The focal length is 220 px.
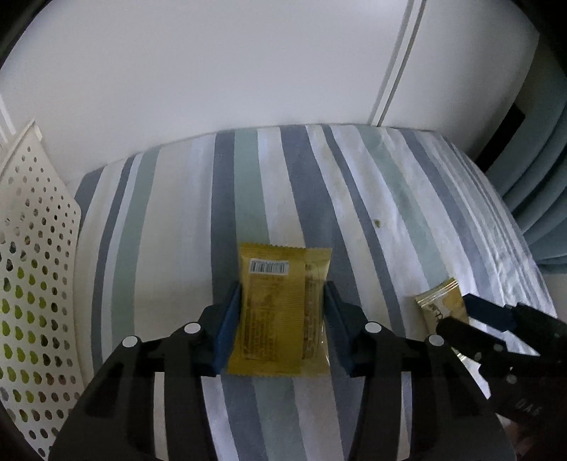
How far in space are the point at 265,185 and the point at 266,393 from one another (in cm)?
17.9

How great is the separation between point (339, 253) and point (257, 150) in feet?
0.458

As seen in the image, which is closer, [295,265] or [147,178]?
[295,265]

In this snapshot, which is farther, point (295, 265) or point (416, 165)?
point (416, 165)

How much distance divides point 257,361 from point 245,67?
0.805 ft

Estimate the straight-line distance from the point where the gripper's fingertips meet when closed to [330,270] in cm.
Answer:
6.1

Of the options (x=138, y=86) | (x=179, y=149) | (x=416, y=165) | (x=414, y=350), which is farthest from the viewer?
(x=416, y=165)

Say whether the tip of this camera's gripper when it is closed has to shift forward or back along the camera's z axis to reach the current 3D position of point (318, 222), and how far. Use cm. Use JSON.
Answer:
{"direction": "forward", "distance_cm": 6.6}

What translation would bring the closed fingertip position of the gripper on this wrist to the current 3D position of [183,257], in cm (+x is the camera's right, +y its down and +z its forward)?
(-7.9, -1.4, 3.2)

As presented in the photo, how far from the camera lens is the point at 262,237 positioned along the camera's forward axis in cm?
18.0

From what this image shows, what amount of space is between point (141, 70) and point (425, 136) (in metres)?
0.430

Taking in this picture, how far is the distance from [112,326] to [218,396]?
0.326ft

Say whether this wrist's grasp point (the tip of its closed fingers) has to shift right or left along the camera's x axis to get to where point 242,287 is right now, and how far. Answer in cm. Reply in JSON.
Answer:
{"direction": "left", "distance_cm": 2.0}

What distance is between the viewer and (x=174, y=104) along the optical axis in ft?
0.604

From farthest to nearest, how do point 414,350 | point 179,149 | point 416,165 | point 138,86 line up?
point 416,165 → point 179,149 → point 138,86 → point 414,350

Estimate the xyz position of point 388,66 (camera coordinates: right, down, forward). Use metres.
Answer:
(0.135, -0.209, 0.191)

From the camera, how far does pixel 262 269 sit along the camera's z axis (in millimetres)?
111

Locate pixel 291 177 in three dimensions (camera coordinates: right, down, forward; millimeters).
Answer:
(9, -55, 217)

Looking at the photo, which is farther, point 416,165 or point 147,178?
point 416,165

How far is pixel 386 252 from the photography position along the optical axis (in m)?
0.192

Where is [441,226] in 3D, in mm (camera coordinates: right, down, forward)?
(200, -7, 222)

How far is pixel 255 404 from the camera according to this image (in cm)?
11.8

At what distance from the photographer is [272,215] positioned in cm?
19.3

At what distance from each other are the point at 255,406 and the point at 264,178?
0.200m

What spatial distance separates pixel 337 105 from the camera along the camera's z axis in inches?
9.52

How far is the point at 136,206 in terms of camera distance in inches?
6.95

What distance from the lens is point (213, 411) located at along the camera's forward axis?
0.110 m
